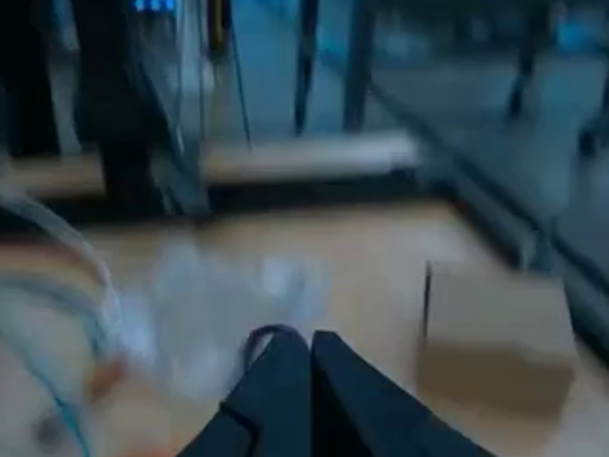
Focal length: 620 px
- Does the cardboard box at (497, 345) span less than 9 inches in width? Reply YES or NO.
- YES.
- Determine whether the plastic bag at (210, 298) must move left or right to become horizontally centred in the image.
- Right.
- To put the cardboard box at (497, 345) where the plastic bag at (210, 298) is, should it go right or left in the photo?
- Left.
